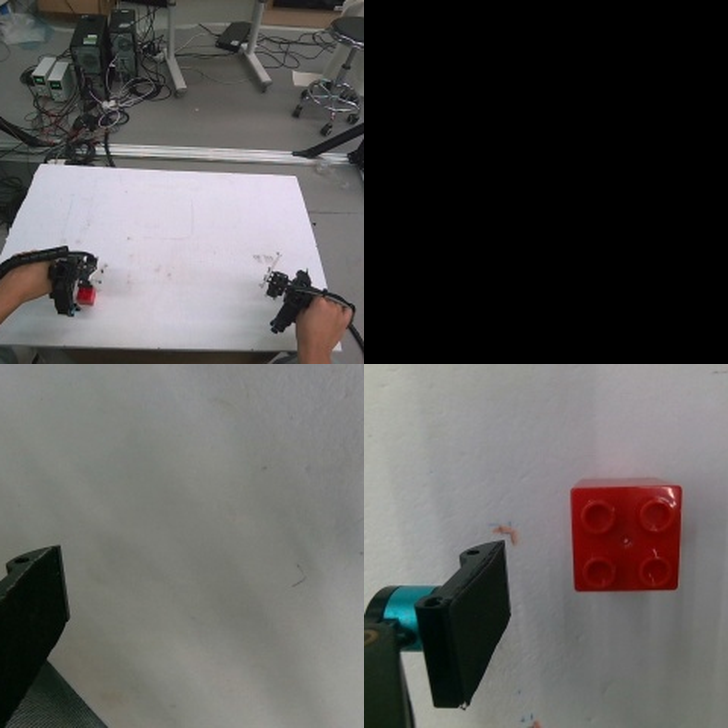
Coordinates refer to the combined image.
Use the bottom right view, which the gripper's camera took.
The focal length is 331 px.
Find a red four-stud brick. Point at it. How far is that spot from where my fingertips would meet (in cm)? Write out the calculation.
Where the fingertips would meet: at (618, 567), depth ≈ 11.4 cm
Red four-stud brick: at (627, 536), depth ≈ 9.5 cm
Forward = object depth - fingertip depth = 9.5 - 11.4 = -1.9 cm
Right of the fingertips ≈ 0.1 cm
Down from the fingertips ≈ -1.0 cm
Distance = √(forward² + right² + down²) = √((-1.9)² + 0.1² + (-1.0)²) = 2.1 cm
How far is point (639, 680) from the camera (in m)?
0.151
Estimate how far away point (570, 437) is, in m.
0.127
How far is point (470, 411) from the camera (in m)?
0.126
